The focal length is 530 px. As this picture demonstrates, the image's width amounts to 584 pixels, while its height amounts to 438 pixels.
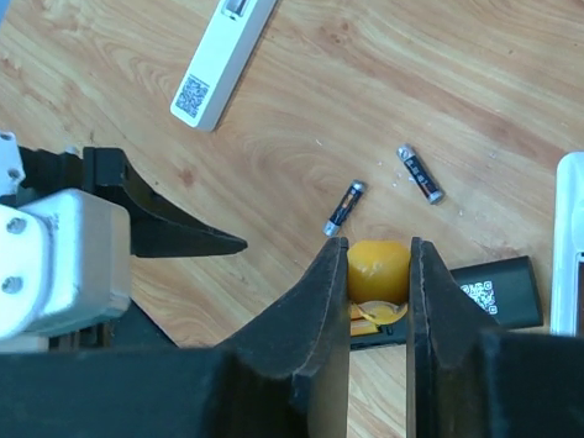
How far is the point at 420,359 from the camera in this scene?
0.070 m

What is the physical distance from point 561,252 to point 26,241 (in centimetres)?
24.1

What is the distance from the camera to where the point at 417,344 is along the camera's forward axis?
77mm

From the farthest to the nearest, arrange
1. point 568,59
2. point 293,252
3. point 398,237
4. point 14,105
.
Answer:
point 14,105 → point 293,252 → point 398,237 → point 568,59

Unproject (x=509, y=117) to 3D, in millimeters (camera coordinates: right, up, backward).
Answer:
(131, 61, -302)

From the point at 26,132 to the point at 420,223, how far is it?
0.438 meters

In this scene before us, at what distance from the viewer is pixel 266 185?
404 mm

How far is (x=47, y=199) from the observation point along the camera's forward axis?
0.189 metres

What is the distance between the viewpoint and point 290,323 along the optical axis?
90 millimetres

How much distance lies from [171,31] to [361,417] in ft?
1.154

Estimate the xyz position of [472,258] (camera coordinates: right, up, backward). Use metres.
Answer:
(0.110, -0.024, -0.311)

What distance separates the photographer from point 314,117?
383 mm

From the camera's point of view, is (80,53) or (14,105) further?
(14,105)

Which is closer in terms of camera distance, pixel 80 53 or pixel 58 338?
pixel 58 338

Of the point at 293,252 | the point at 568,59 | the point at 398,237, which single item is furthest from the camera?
the point at 293,252

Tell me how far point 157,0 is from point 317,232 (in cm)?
27.1

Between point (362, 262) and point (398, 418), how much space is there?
0.785 feet

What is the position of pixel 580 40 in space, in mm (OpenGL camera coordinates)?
(167, 104, -280)

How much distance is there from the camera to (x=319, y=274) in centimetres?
11.5

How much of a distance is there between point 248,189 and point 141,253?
109mm

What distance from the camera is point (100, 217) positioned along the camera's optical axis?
0.192 m

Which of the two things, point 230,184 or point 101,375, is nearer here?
point 101,375

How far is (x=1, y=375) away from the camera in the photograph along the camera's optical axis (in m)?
0.038
